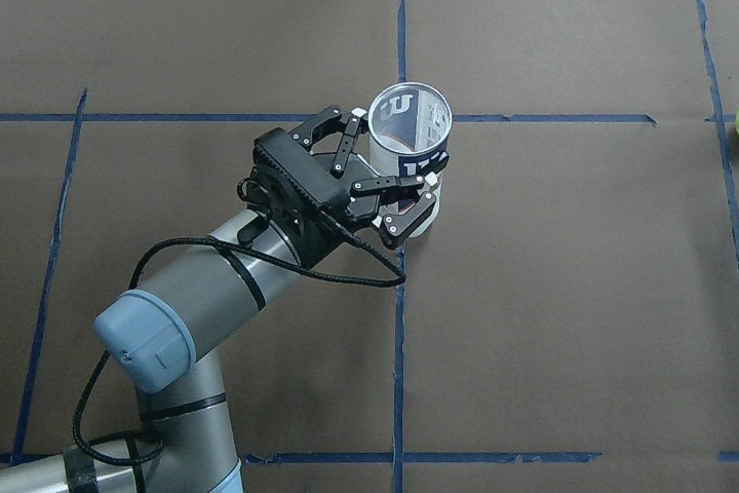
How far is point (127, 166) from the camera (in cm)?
86.8
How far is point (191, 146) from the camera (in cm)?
88.4
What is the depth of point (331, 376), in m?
0.787
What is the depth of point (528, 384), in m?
0.784
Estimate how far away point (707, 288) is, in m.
0.824
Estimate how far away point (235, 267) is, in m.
0.557
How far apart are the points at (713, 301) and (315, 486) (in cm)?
48.5
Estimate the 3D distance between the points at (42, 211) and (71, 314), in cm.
13.8
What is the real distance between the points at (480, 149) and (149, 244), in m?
0.408
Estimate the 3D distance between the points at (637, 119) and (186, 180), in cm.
56.1
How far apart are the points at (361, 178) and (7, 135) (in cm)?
52.1
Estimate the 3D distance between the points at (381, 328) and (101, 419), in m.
0.313
